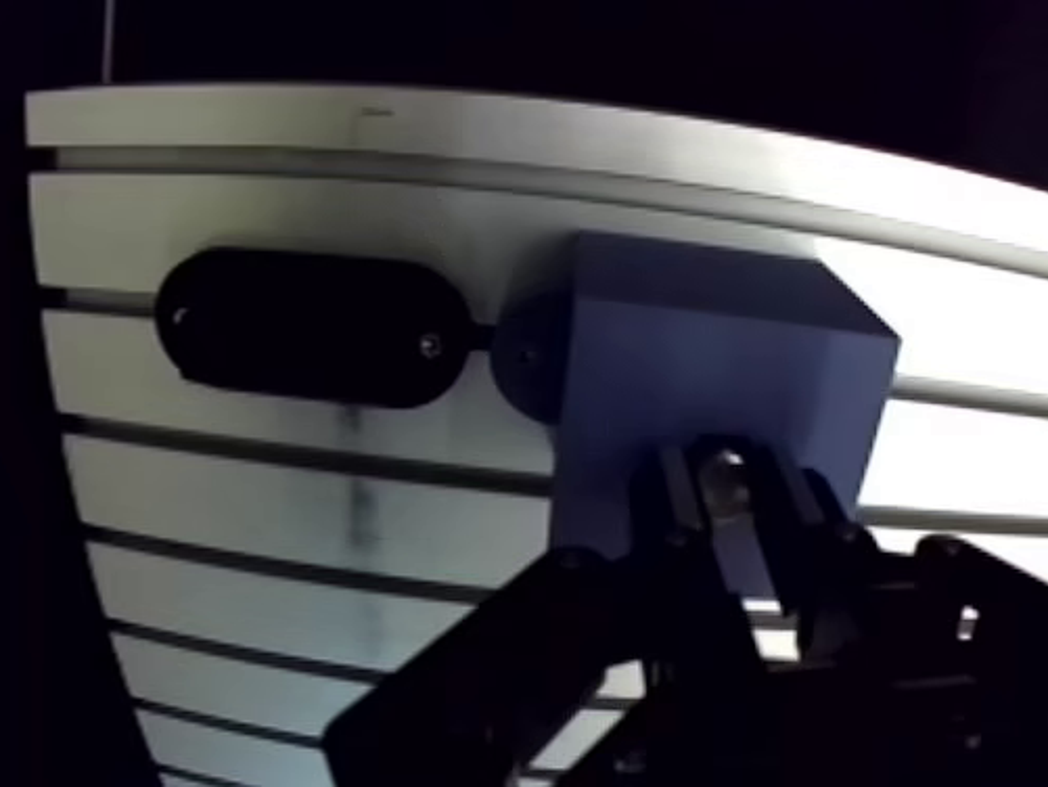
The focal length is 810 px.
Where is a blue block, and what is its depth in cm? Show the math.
Location: (726, 346)
Opposite edges: (562, 391), (879, 416)
Span in pixels = sqrt((879 - 562)^2 + (416 - 391)^2) = 318 px
Actual span: about 7.4 cm
Depth = focal length * actual span / span in pixels = 810 * 7.4 / 318 = 18.8 cm
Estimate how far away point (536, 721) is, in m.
0.117
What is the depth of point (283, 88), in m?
0.213
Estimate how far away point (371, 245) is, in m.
0.234
